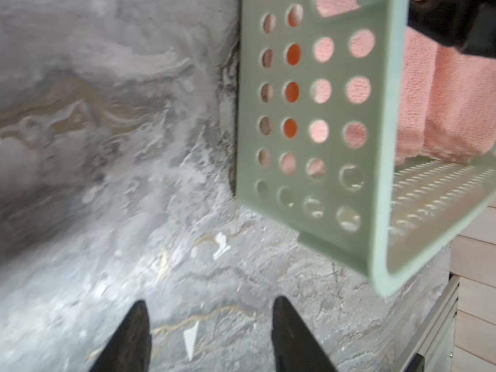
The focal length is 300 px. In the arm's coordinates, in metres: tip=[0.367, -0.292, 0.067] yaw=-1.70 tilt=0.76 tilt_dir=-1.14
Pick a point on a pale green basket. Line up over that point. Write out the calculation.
Pale green basket: pixel (374, 213)
Where the gripper would land: (134, 257)
Error right in the picture ≈ 0.050 m
Error up in the picture ≈ 0.028 m
Picture right, in the arm's axes = (cos(yaw), sin(yaw)) = (cos(-1.70), sin(-1.70)) = (-0.129, -0.992)
Picture up, in the arm's axes = (-sin(yaw), cos(yaw)) = (0.992, -0.129)
Move = error right × picture right + error up × picture up = 0.050 × (-0.129, -0.992) + 0.028 × (0.992, -0.129) = (0.021, -0.053) m
Target = tip + move = (0.367, -0.292) + (0.021, -0.053) = (0.388, -0.345) m
Length of the move = √(0.021² + (-0.053)²) = 0.057 m
Lined up already (within 0.02 m)? 0.057 ≥ 0.02, so no
